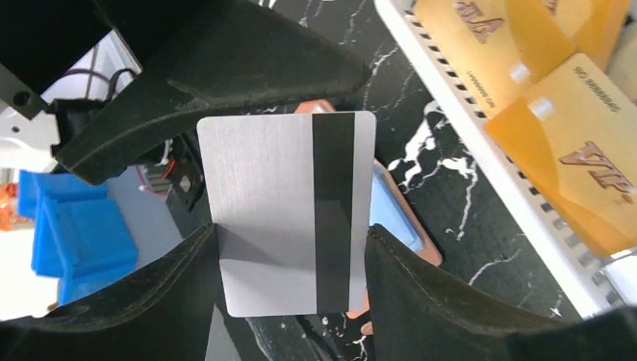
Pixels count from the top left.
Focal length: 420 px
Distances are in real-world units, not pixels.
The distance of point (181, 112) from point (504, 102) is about 6.4 inches.
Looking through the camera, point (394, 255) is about 4.2 inches away.
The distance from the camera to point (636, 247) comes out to 7.7 inches.
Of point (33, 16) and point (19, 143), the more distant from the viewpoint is point (19, 143).
